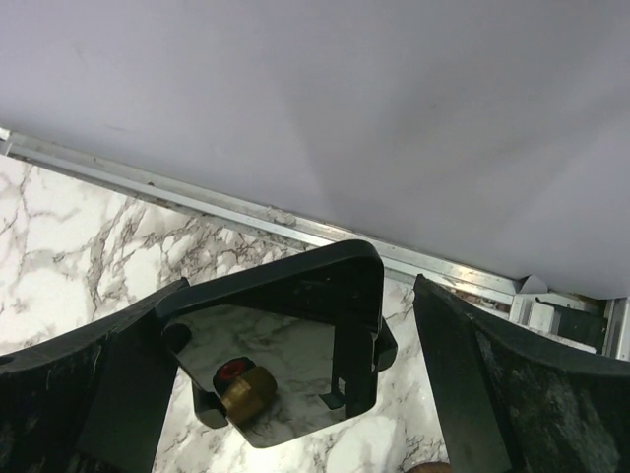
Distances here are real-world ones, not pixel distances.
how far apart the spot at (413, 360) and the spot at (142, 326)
Roughly 300 millimeters in a straight line.

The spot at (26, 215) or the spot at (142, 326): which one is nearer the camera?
I'd say the spot at (142, 326).

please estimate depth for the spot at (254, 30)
Depth: 158 millimeters.

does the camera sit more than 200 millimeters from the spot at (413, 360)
yes

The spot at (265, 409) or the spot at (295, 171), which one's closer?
The spot at (265, 409) sits closer.

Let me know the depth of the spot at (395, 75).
It's roughly 159 millimeters from the lens.

